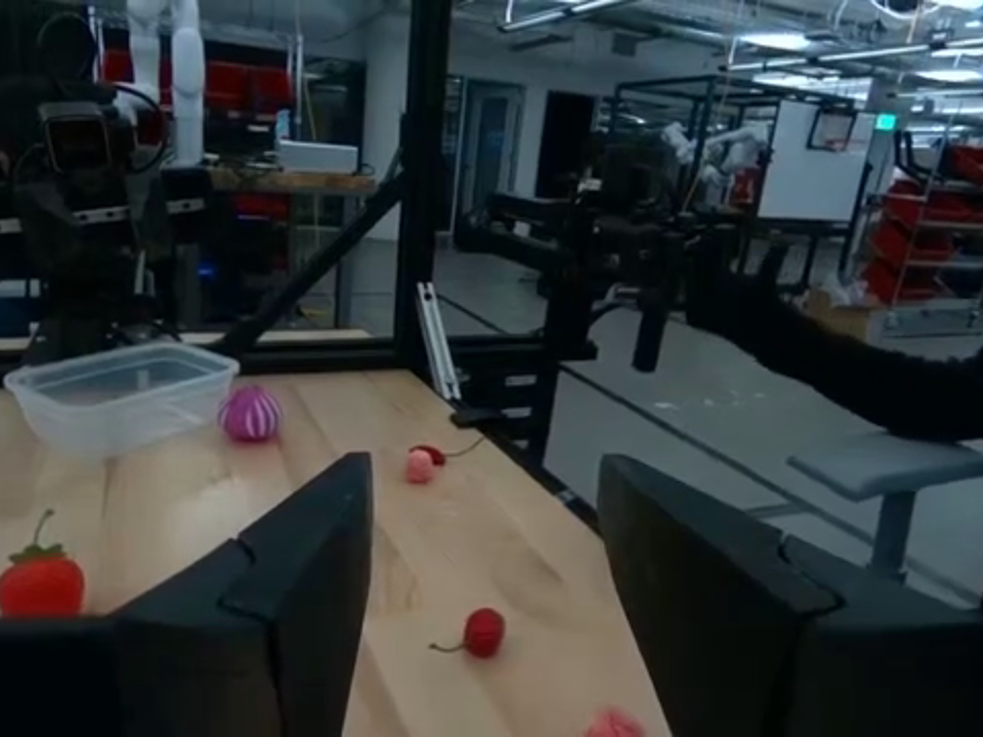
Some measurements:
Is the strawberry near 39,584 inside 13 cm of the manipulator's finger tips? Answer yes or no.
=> No
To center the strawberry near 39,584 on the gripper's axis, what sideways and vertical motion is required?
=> Left by 21.3 cm and down by 16.3 cm
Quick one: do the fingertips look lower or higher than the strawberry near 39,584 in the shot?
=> Higher
